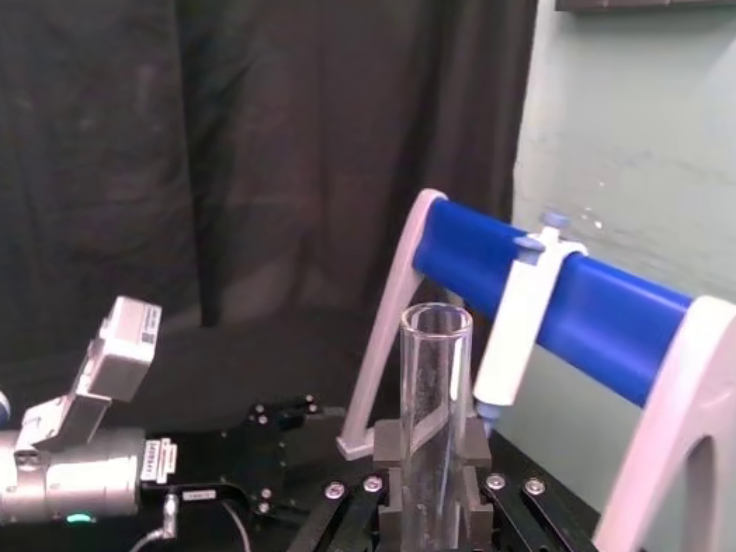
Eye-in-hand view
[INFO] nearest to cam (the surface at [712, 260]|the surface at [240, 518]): The surface at [240, 518].
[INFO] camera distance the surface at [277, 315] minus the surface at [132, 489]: 503 mm.
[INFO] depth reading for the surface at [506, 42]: 782 mm.
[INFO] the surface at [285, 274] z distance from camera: 863 mm.
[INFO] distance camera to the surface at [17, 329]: 711 mm.
